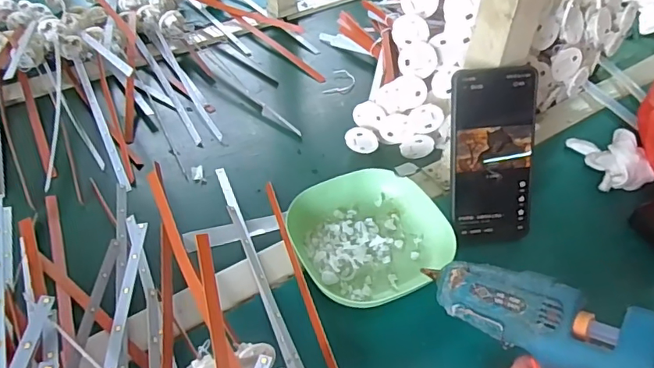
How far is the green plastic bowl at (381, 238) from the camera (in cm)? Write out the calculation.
Edge pixels: (303, 267), (437, 206)
Real size parallel to the image plane ≈ 14.2 cm
Apparent size = √((437 - 303)² + (267 - 206)²) = 147 px
Focal length ≈ 490 px
Depth = focal length · real size / apparent size = 490 · 14.2 / 147 = 47.3 cm
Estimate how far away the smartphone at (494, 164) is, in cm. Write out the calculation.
Edge pixels: (495, 67), (491, 241)
Real size parallel to the image plane ≈ 16.1 cm
Apparent size = √((495 - 491)² + (241 - 67)²) = 174 px
Depth = focal length · real size / apparent size = 490 · 16.1 / 174 = 45.3 cm
